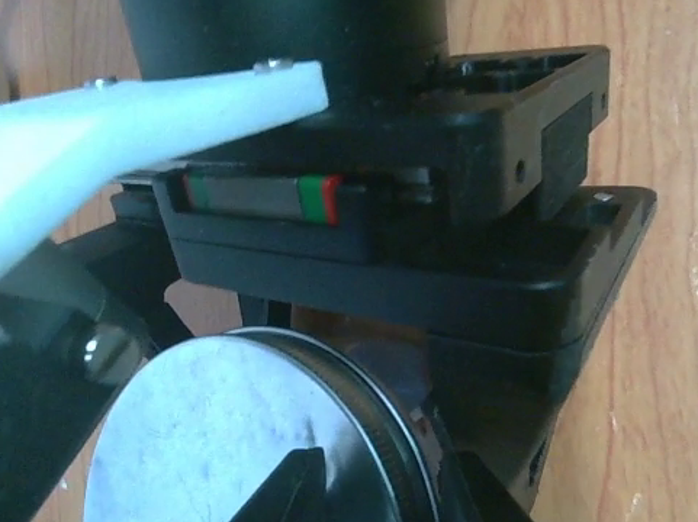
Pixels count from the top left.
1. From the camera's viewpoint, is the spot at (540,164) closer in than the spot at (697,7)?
yes
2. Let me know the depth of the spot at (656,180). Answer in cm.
around 13.4 cm
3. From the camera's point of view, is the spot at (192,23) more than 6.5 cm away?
yes
